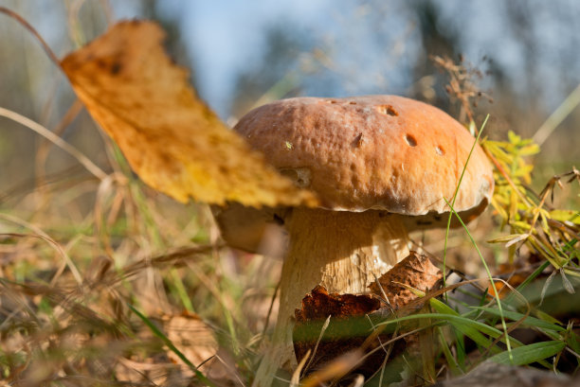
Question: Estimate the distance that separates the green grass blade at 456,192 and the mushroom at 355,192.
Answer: ~3.3 cm.

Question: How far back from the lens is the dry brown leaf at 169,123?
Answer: ~13.5 cm.

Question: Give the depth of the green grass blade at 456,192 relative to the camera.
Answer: ~19.0 cm.

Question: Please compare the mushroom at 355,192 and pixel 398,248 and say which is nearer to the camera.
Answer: The mushroom at 355,192.

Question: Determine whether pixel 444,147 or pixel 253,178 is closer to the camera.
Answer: Pixel 253,178.

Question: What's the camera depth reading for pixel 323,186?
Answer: ~19.4 cm.

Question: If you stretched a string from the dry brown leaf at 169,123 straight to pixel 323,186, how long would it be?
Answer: ~7.2 cm.

